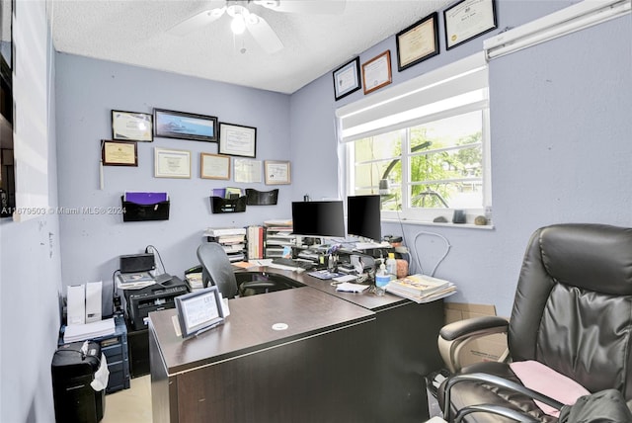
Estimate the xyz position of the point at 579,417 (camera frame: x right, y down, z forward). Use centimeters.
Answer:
(62, 49, 76)

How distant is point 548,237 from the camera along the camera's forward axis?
4.63ft

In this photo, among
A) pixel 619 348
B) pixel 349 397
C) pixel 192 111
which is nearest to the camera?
pixel 619 348

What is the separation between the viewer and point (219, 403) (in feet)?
3.98

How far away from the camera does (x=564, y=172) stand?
1.58 meters

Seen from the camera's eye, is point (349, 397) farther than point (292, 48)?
No

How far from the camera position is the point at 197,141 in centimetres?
321

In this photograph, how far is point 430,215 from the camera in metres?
2.30

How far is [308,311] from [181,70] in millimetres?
2615

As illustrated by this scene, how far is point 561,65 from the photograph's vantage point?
1.57 meters

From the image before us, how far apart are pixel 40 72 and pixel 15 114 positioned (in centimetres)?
70

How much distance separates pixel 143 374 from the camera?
2561 millimetres

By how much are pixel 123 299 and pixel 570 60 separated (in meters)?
3.41

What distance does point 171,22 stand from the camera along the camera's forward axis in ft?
7.32

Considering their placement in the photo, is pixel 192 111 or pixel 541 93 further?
pixel 192 111

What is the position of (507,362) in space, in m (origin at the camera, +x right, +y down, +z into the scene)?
(0.91, 0.72, 1.53)

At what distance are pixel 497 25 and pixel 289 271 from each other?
2091mm

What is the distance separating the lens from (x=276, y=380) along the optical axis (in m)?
1.33

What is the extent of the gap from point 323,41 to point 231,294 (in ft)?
6.66

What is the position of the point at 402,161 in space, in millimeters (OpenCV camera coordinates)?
(677, -391, 2521)

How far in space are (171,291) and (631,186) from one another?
116 inches

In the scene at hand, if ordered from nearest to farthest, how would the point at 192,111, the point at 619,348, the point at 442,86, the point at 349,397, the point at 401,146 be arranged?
the point at 619,348 < the point at 349,397 < the point at 442,86 < the point at 401,146 < the point at 192,111
